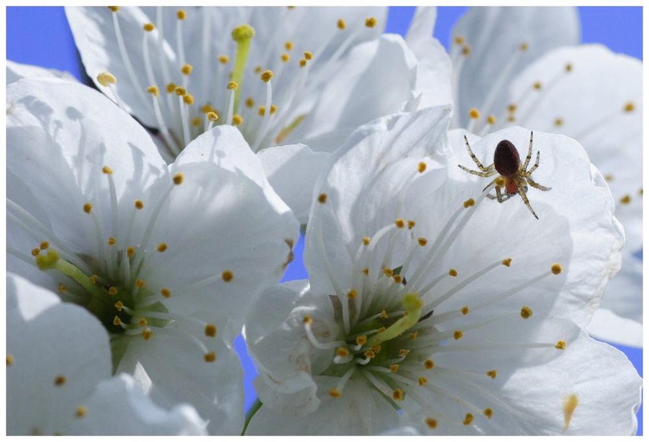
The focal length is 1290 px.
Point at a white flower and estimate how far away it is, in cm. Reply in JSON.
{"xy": [446, 296], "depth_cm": 10.1}
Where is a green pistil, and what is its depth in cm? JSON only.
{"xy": [241, 56], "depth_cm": 11.7}
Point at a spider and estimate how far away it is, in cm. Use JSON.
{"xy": [508, 172], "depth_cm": 9.6}
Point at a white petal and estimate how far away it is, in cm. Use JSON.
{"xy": [49, 359], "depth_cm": 8.7}
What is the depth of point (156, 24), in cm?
12.1
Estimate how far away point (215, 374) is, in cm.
9.3
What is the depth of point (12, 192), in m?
0.10
